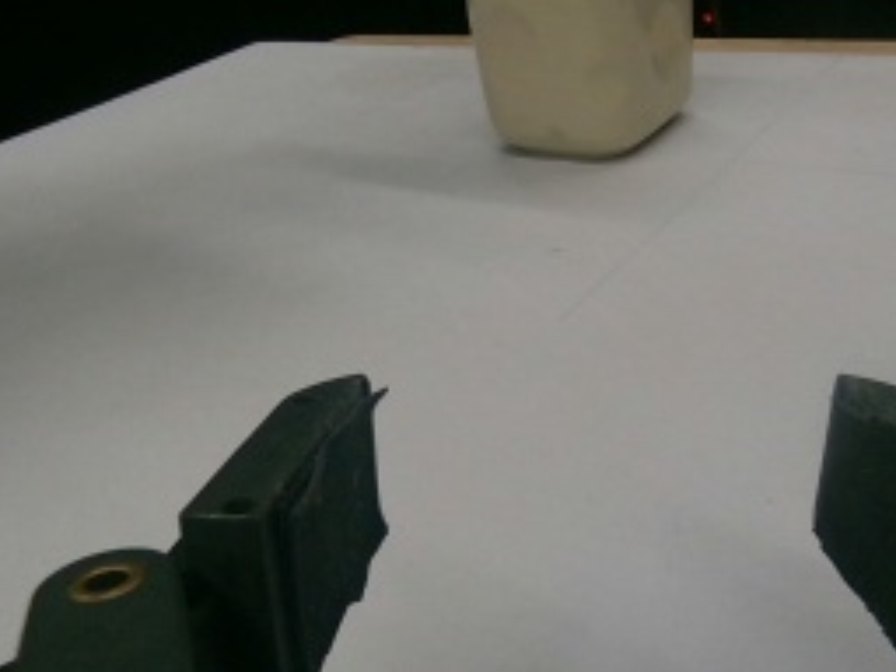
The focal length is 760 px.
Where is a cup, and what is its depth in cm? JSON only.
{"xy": [586, 68], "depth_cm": 31.1}
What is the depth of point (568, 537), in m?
0.17
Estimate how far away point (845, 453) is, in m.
0.10
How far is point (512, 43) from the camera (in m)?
0.32
